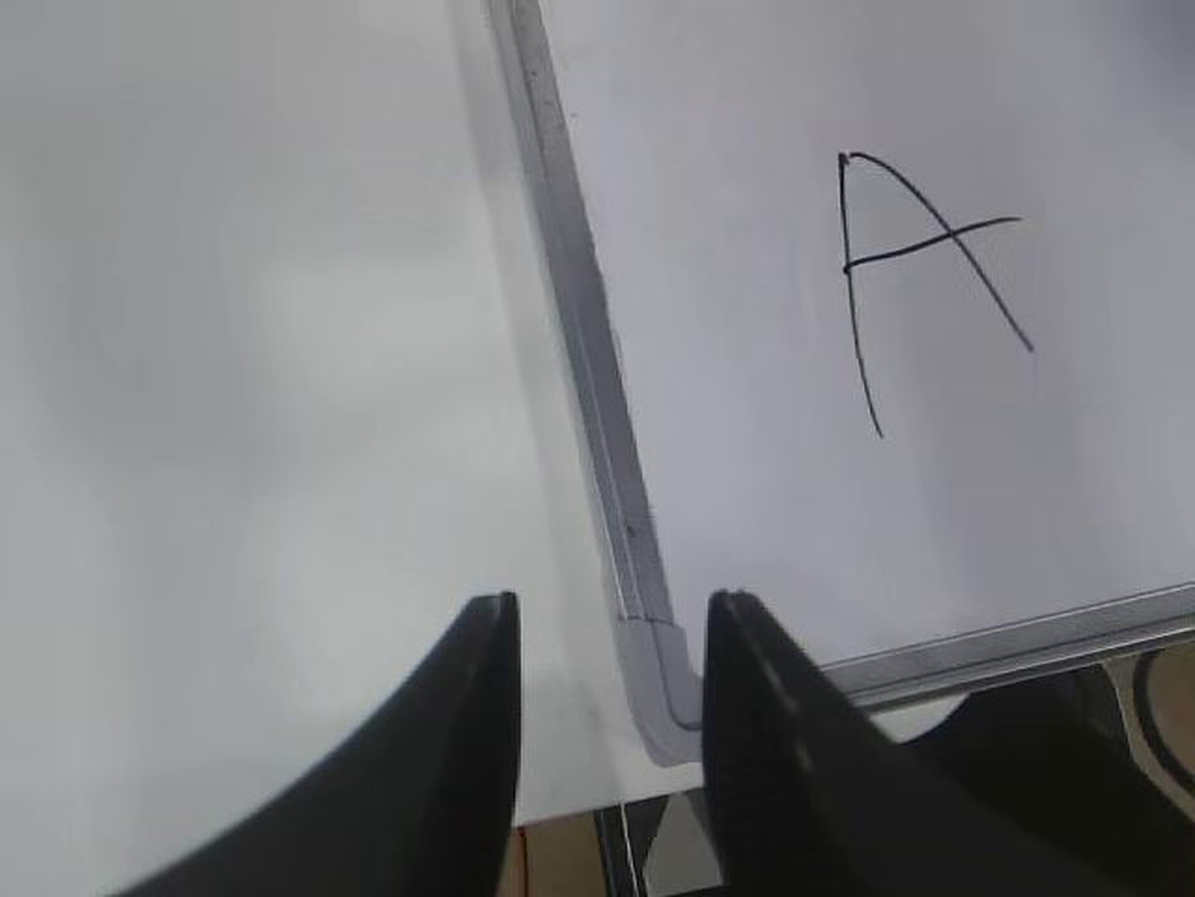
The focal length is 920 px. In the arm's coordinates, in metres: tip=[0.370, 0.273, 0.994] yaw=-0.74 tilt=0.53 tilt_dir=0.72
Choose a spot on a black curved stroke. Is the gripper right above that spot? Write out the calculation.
Black curved stroke: pixel (953, 234)
Where the gripper would land: (567, 610)
Gap right in the picture ≈ 0.153 m
Gap up in the picture ≈ 0.149 m
Picture right, in the arm's axes = (cos(yaw), sin(yaw)) = (cos(-0.74), sin(-0.74)) = (0.738, -0.674)
Picture up, in the arm's axes = (-sin(yaw), cos(yaw)) = (0.674, 0.738)
Move = gap right · picture right + gap up · picture up = 0.153 · (0.738, -0.674) + 0.149 · (0.674, 0.738) = (0.213, 0.007) m
Target = tip + move = (0.370, 0.273) + (0.213, 0.007) = (0.583, 0.280) m
Length of the move = √(0.213² + 0.007²) = 0.213 m
Lined up (within 0.02 m)? 0.213 ≥ 0.02, so no
